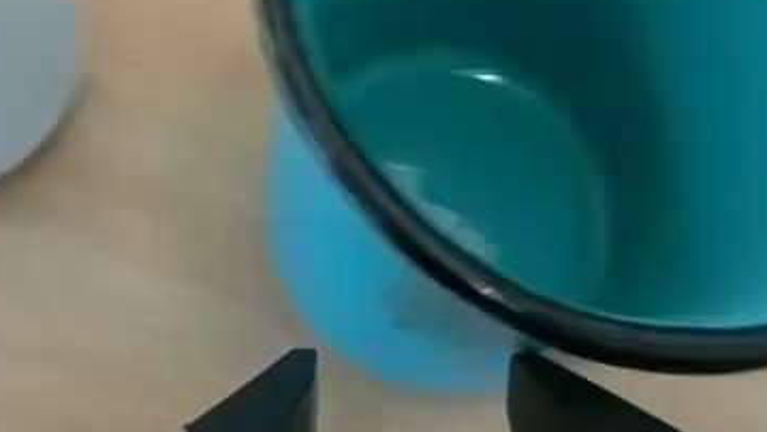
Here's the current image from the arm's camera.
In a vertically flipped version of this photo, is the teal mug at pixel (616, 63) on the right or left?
right
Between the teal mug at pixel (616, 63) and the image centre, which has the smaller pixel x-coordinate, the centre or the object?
the centre
